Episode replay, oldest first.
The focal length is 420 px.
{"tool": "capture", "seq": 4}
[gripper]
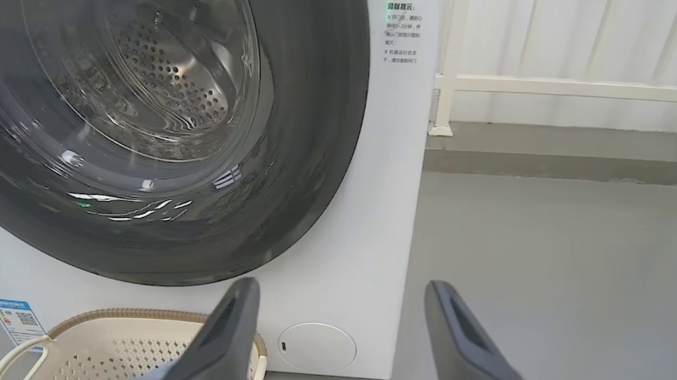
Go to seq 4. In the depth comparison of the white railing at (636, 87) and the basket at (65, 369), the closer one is the basket.
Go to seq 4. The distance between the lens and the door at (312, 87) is 13.0 inches.
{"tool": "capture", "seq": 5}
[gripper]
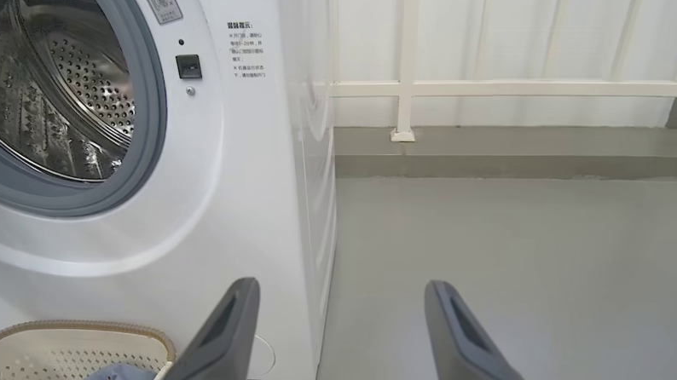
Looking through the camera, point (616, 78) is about 44.6 inches away.
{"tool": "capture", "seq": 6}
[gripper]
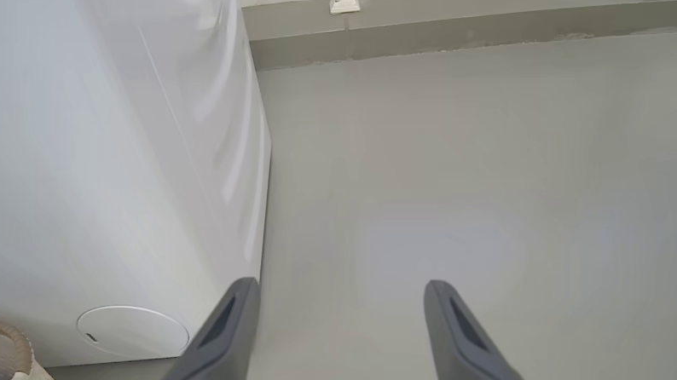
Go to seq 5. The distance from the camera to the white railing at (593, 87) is 44.3 inches.
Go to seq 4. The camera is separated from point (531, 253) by 33.5 inches.
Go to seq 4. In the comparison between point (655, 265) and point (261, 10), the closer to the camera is point (261, 10).
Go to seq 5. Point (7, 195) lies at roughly 18.3 inches from the camera.
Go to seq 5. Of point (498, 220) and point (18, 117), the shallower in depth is point (18, 117).
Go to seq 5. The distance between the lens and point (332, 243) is 30.7 inches.
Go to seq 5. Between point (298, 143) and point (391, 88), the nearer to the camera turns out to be point (298, 143).
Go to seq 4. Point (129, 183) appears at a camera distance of 17.6 inches.
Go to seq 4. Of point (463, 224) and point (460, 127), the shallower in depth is point (463, 224).
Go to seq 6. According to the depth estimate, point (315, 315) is 18.9 inches from the camera.
